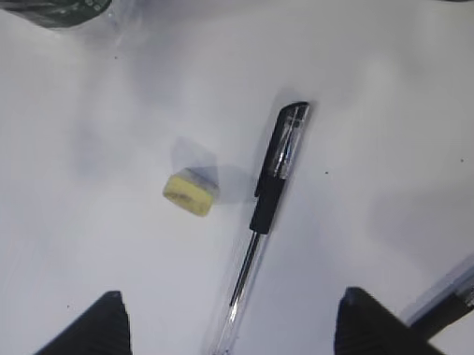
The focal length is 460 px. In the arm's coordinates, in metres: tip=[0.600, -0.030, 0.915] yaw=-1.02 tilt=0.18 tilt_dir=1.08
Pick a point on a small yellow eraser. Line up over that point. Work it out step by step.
Small yellow eraser: at (189, 191)
Where the gripper would land: (245, 192)
Gap right in the picture ≈ -0.024 m
Gap up in the picture ≈ 0.008 m
Picture right, in the arm's axes = (cos(yaw), sin(yaw)) = (cos(-1.02), sin(-1.02)) = (0.523, -0.852)
Picture up, in the arm's axes = (-sin(yaw), cos(yaw)) = (0.852, 0.523)
Move = gap right × picture right + gap up × picture up = -0.024 × (0.523, -0.852) + 0.008 × (0.852, 0.523) = (-0.006, 0.025) m
New position = tip + move = (0.600, -0.030) + (-0.006, 0.025) = (0.594, -0.005) m
Distance to move = √((-0.006)² + 0.025²) = 0.026 m
Already lined up (within 0.02 m)? 0.026 ≥ 0.02, so no
